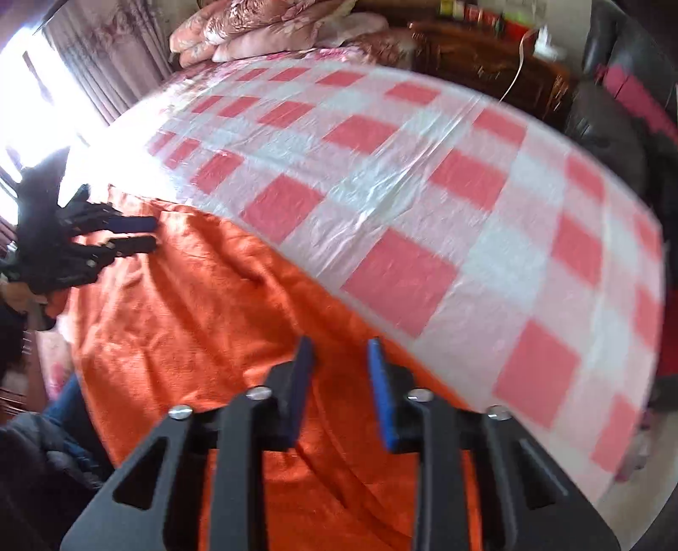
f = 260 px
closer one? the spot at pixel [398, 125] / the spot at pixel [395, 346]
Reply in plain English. Should be the spot at pixel [395, 346].
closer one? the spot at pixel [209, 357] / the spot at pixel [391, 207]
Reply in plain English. Should be the spot at pixel [209, 357].
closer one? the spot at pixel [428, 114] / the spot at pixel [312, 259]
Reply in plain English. Should be the spot at pixel [312, 259].
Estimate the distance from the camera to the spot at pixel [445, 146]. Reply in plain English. I'd estimate 8.3 inches.
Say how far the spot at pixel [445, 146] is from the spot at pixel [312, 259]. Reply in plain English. Roughly 6.6 inches in a straight line.
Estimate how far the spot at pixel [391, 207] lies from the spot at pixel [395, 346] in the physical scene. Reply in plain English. Best guess: 4.1 inches.
